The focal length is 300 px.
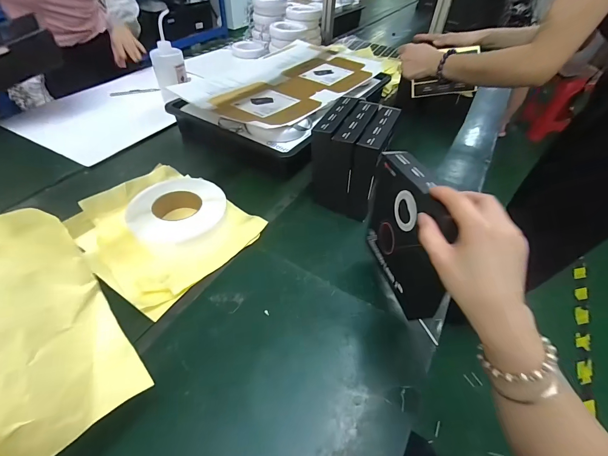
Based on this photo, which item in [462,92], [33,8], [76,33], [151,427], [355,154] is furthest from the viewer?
[76,33]

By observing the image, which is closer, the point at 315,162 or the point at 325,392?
the point at 325,392

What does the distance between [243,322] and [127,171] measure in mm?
464

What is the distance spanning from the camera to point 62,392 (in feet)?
0.768

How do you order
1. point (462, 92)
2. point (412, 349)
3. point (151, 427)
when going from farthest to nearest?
point (462, 92) > point (412, 349) > point (151, 427)

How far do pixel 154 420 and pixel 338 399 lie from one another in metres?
0.207

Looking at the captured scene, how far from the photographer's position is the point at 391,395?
35.9 cm

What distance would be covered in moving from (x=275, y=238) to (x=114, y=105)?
686mm

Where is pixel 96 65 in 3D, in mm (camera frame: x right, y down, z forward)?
(-874, -683, 1272)

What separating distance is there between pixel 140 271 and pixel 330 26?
51.13 inches

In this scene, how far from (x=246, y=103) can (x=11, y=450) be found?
635mm

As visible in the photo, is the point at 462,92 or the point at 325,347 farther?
the point at 462,92

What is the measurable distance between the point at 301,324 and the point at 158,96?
79.3 centimetres

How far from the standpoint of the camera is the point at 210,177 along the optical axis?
0.694 m

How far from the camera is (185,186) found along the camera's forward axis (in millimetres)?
554

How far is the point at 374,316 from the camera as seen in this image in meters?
0.435

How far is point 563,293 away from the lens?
1370 mm

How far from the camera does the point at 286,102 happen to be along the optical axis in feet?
2.276

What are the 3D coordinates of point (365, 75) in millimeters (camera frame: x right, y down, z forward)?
(171, -424, 840)

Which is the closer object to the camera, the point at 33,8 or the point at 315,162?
the point at 315,162

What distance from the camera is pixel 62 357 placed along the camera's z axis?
23.4 centimetres

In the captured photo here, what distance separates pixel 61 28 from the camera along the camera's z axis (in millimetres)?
1074

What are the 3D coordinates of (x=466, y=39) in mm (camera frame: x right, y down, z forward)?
(437, -506, 811)
